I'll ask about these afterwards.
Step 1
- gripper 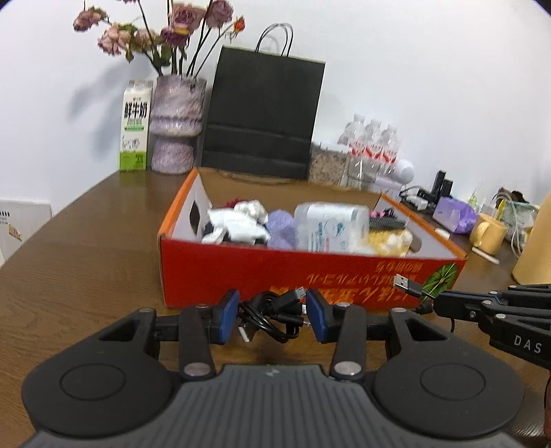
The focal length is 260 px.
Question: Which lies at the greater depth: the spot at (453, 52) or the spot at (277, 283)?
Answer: The spot at (453, 52) is deeper.

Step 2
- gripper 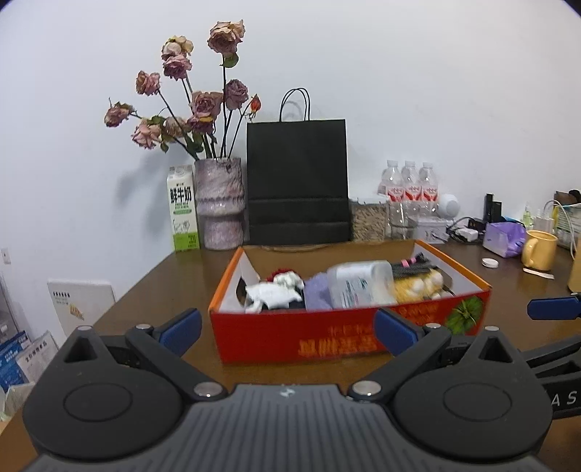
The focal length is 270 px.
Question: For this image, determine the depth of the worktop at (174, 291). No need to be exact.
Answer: Maybe 48 cm.

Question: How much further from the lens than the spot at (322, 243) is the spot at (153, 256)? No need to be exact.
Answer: My estimate is 14 cm.

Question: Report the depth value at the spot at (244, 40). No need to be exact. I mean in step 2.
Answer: I'd say 66 cm.

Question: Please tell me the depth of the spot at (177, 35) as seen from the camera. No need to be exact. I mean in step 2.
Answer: Somewhere near 64 cm.

